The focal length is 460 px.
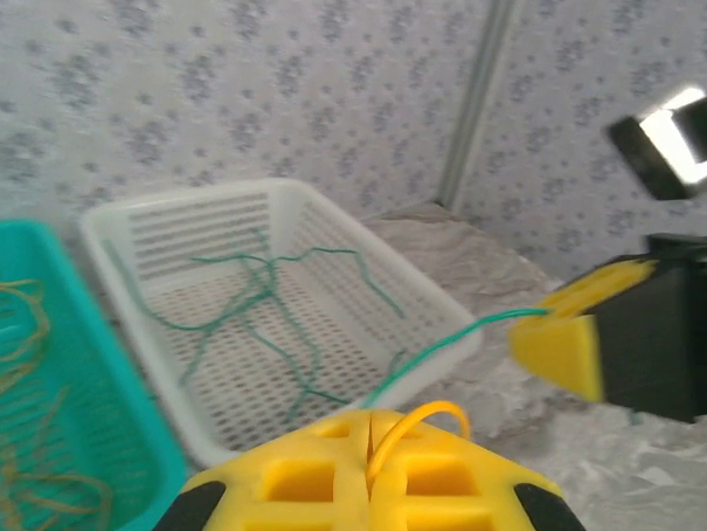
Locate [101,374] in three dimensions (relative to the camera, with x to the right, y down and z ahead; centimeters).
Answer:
(-18.2, 7.9, 33.1)

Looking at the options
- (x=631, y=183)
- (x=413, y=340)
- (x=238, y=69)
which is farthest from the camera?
(x=631, y=183)

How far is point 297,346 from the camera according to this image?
19.38 inches

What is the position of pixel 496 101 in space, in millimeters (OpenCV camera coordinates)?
(244, -281, 775)

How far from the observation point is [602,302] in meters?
0.17

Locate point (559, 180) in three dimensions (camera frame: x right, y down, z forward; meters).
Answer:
(0.332, -0.137, 0.731)

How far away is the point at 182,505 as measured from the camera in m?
0.06

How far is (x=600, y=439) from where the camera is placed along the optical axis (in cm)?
46.0

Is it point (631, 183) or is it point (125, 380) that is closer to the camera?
point (125, 380)

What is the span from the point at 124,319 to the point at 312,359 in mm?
193

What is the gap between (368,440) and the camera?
0.251ft

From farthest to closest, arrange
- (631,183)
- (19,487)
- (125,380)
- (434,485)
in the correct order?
(631,183) > (19,487) > (125,380) > (434,485)

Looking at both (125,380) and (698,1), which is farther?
(698,1)

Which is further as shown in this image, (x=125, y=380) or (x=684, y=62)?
(x=684, y=62)

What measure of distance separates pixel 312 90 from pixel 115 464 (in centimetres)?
46.3

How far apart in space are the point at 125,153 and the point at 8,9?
0.484 feet

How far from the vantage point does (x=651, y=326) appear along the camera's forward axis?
16.4 cm

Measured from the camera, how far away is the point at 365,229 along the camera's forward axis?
0.52m

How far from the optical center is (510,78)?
746 millimetres

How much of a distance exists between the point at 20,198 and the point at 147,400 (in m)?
0.28

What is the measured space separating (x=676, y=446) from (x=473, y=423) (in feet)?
0.72

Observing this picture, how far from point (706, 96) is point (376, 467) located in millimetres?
175

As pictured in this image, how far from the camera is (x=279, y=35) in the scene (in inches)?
20.43
